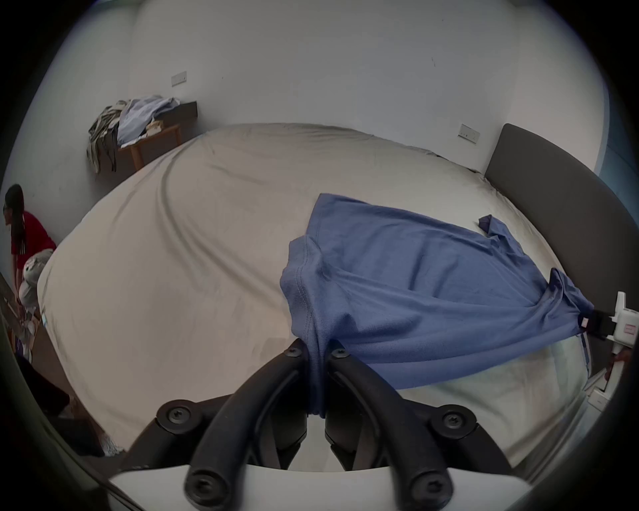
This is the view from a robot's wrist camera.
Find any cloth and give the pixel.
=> 398,283
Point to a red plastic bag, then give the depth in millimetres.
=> I don't see any red plastic bag in this image.
